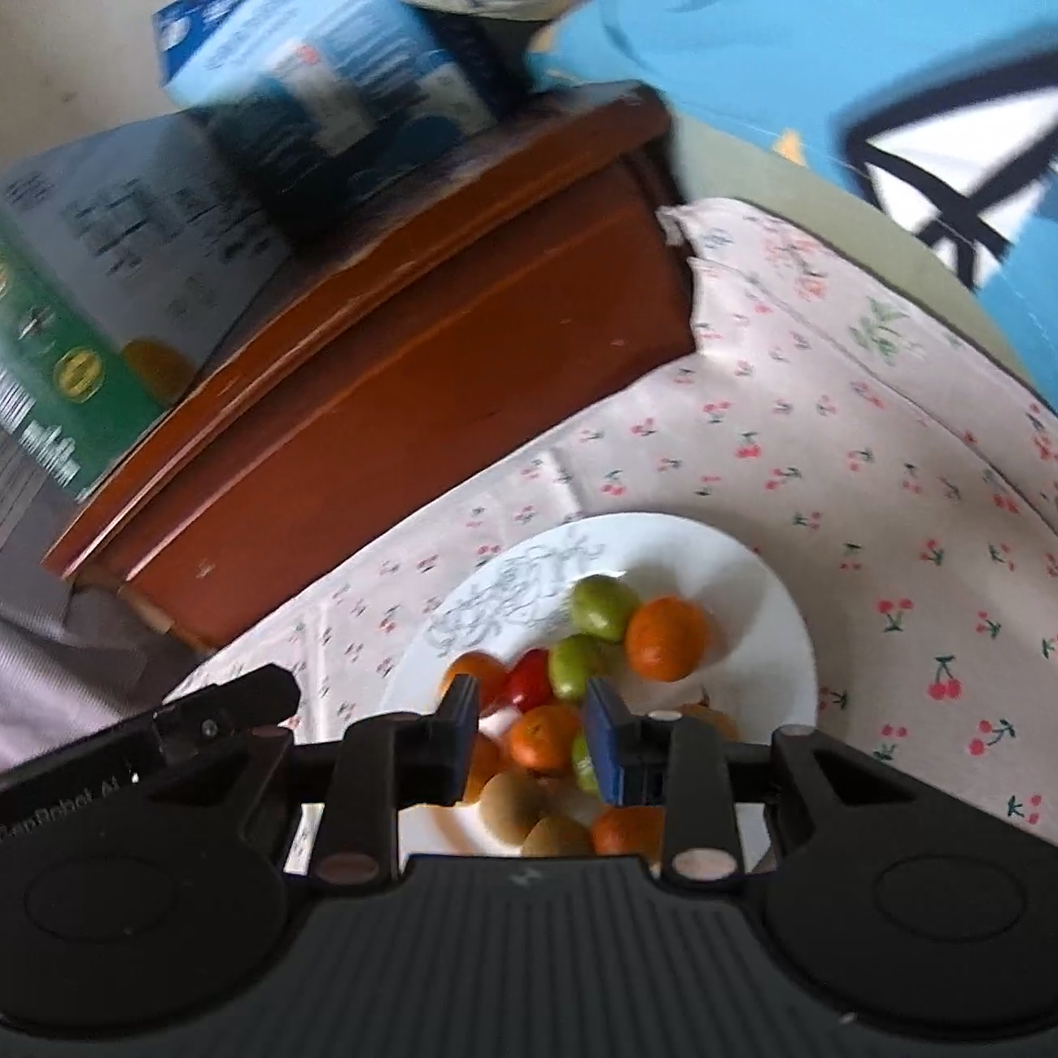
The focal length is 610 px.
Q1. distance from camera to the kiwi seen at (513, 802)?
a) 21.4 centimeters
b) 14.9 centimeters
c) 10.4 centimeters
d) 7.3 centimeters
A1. a)

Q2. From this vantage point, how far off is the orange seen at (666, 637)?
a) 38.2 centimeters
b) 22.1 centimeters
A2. b)

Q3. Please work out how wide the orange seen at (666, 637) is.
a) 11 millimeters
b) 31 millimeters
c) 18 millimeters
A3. b)

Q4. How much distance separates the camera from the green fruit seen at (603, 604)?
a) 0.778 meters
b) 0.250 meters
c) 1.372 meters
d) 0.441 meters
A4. b)

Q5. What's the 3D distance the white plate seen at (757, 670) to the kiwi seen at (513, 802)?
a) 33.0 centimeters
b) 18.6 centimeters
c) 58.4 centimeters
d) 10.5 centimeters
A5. d)

